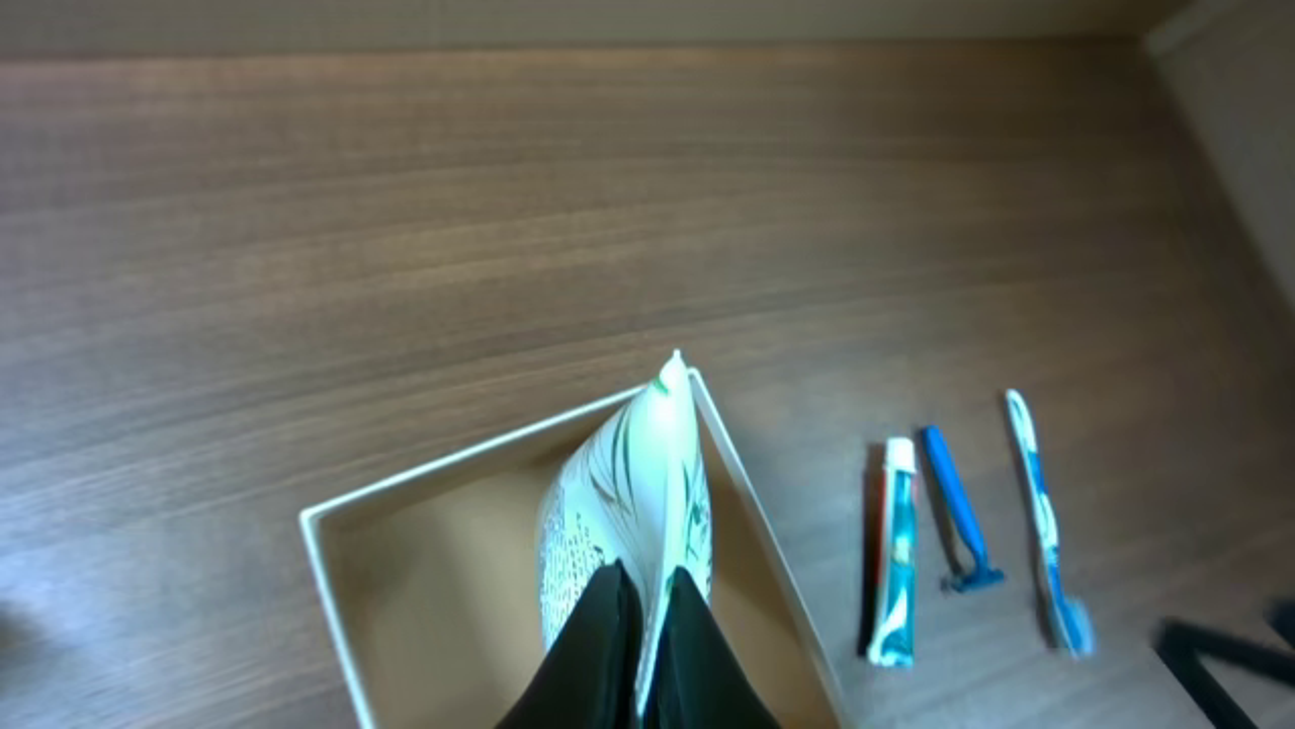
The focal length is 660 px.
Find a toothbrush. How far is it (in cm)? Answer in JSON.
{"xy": [1073, 626], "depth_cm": 45.0}
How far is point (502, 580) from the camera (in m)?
0.36
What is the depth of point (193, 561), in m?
0.33
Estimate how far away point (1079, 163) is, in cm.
62.9
